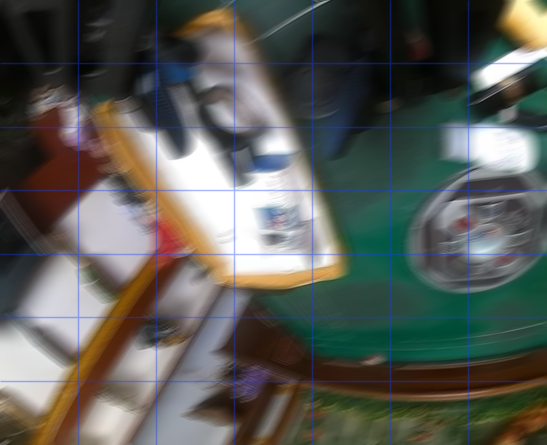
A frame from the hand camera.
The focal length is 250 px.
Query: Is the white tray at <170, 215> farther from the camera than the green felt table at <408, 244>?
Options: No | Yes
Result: Yes
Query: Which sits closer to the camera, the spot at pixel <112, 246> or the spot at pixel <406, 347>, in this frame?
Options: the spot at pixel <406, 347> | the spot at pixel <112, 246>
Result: the spot at pixel <406, 347>
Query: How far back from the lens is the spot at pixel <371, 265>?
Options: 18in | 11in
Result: 11in
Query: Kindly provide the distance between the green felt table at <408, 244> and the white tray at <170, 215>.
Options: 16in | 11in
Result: 11in
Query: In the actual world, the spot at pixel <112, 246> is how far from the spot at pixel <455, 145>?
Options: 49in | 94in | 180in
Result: 49in
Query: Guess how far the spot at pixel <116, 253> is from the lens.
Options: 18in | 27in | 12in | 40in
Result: 40in
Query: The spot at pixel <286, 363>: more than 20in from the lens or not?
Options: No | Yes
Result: Yes
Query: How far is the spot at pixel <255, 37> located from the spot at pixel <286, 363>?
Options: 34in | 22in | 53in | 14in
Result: 53in
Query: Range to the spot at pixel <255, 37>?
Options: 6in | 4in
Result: 6in
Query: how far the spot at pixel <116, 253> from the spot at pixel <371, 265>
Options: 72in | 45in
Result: 45in
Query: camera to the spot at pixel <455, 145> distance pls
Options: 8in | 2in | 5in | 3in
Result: 5in
